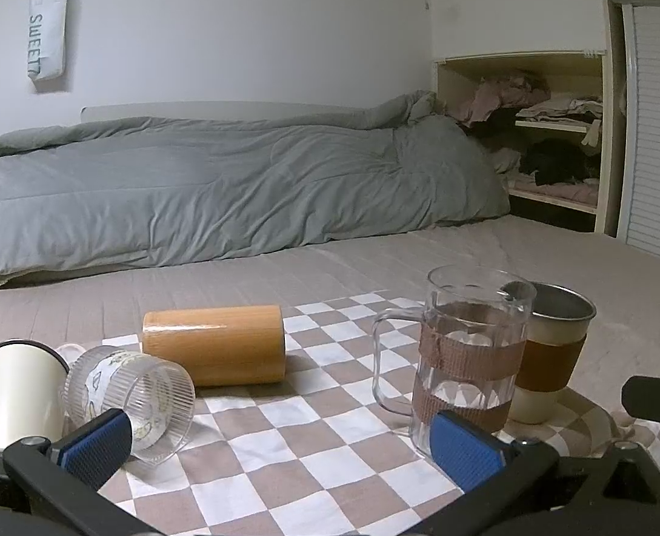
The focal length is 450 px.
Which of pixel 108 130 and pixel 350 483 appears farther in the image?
pixel 108 130

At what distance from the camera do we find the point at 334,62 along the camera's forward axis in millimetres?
1579

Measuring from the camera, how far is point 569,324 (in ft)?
1.01

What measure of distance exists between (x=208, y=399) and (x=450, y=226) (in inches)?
46.64

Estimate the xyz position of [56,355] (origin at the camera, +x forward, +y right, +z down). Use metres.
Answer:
(0.300, -0.210, 0.065)

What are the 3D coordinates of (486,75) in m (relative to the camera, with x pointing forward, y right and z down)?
(1.800, 0.707, -0.857)

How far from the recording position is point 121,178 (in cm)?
102.9

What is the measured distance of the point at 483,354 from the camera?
0.899ft

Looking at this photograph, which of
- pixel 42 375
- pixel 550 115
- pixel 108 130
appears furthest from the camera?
pixel 550 115

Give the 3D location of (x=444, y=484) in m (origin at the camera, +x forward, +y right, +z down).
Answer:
(0.283, 0.083, 0.147)

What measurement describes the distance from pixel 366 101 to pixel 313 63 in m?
0.27

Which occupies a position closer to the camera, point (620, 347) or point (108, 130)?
point (620, 347)

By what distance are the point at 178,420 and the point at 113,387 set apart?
0.197 ft

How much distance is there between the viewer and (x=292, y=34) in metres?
1.47

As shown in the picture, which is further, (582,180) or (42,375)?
(582,180)

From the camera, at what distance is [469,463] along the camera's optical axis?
4.48 inches

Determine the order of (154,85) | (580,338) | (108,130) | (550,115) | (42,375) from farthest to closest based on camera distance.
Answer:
(550,115), (154,85), (108,130), (580,338), (42,375)

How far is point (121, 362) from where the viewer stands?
0.936 feet

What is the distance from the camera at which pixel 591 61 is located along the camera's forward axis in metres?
1.24

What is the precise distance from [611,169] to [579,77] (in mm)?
517

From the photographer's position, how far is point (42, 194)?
90.1 centimetres

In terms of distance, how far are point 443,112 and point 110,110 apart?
130.1 cm

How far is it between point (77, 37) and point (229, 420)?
4.401 feet
